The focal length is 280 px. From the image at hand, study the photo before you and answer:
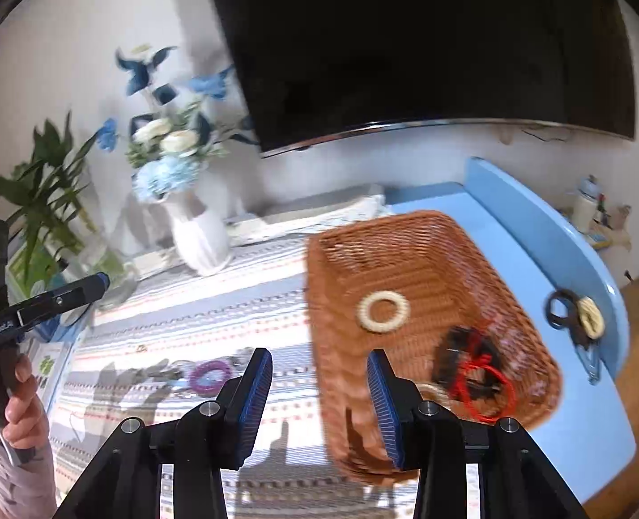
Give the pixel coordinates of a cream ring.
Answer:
[383, 311]

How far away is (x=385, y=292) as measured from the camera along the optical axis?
1.008 feet

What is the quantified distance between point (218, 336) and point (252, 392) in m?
0.301

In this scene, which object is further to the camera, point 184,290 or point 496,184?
point 184,290

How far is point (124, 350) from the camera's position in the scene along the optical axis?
37.9cm

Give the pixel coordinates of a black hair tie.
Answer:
[454, 351]

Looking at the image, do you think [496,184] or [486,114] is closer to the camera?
[486,114]

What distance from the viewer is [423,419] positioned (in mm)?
68

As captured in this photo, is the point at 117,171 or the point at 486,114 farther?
the point at 117,171

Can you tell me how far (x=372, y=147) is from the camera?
0.489 meters

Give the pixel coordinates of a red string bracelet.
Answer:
[483, 389]

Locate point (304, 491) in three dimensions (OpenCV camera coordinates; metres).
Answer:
(-0.014, 0.204, 0.181)

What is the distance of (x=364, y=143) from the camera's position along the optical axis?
48.4cm

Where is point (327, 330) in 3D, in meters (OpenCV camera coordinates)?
(0.007, 0.063, 0.238)

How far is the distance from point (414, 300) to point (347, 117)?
10.50 inches

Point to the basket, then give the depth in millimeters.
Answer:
(322, 335), 236 millimeters

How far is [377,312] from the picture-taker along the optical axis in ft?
0.972

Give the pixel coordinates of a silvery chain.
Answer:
(181, 367)

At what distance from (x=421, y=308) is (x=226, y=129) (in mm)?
407

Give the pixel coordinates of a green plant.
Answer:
[45,210]

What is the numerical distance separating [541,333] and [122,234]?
818 millimetres

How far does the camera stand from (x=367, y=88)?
333 millimetres

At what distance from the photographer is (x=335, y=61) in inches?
12.10
